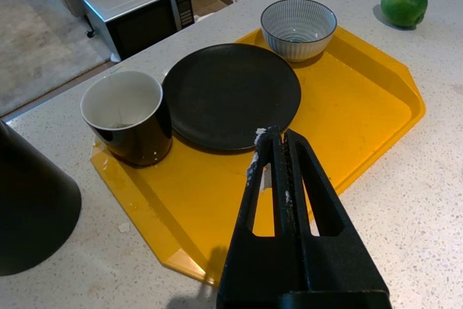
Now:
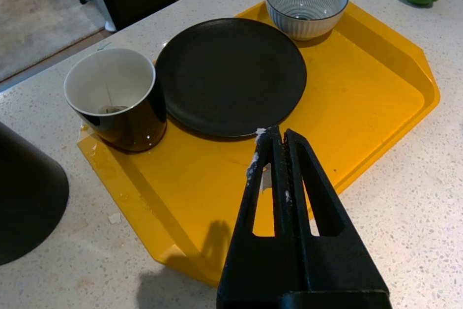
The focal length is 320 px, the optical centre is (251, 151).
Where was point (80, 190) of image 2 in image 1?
[92, 202]
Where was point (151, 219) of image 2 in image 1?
[159, 226]
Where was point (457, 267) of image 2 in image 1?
[449, 265]
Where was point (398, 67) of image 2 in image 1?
[385, 83]
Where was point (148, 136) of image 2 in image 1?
[154, 152]
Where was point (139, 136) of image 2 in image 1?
[147, 150]
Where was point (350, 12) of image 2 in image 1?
[339, 35]
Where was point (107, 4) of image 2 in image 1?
[113, 37]
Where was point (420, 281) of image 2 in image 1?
[415, 279]
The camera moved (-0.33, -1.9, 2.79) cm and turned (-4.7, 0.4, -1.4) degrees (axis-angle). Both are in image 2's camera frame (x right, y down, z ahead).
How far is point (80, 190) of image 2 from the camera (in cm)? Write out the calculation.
In image 1: (92, 202)
Lens distortion: small
With the camera's turn undone = (92, 202) rotated by (4.7, -0.4, 1.4) degrees = (90, 172)
Parallax in y = 172 - 190 = -18 px
Pixels from centre = 172 - 151 = 21 px
Depth = (focal length · move down - pixels from centre · move ahead) / parallax = (320 · (-1.9) - 21 · 2.79) / (-18) = (-608 - 58.59) / (-18) = -666.59 / (-18) = 37.0 cm
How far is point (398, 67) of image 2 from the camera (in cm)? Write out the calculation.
In image 1: (385, 83)
Lens distortion: small
With the camera's turn undone = (385, 83) rotated by (4.7, -0.4, 1.4) degrees = (387, 59)
Parallax in x = 387 - 398 = -11 px
Pixels from centre = 387 - 251 = 136 px
Depth = (focal length · move right - pixels from centre · move ahead) / parallax = (320 · (-0.33) - 136 · 2.79) / (-11) = (-105.6 - 379.44) / (-11) = -485.04 / (-11) = 44.1 cm
